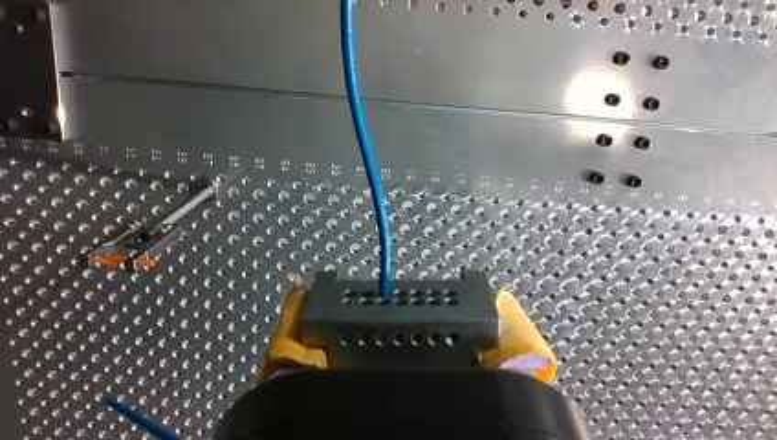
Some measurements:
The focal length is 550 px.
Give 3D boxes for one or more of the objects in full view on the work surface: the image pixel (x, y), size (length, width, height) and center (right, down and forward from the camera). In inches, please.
- silver metal clamp: [140, 246]; [1.5, 0.7, 6.4]; [-5.6, -0.1, 14.3] in

